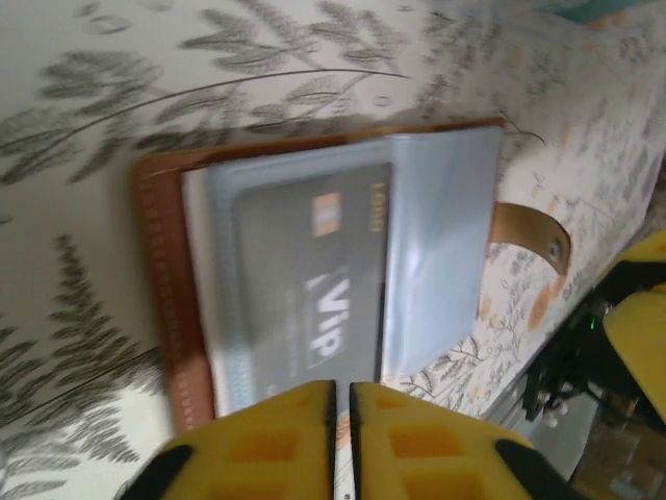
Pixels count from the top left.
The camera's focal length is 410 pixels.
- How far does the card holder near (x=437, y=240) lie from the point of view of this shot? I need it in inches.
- 6 inches
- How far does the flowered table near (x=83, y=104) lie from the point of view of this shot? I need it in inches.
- 3 inches
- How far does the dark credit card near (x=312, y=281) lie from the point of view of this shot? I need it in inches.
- 4 inches
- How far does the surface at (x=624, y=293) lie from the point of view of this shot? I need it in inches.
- 5 inches
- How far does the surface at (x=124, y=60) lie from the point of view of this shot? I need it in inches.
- 3 inches
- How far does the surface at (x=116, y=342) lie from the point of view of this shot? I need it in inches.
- 4 inches
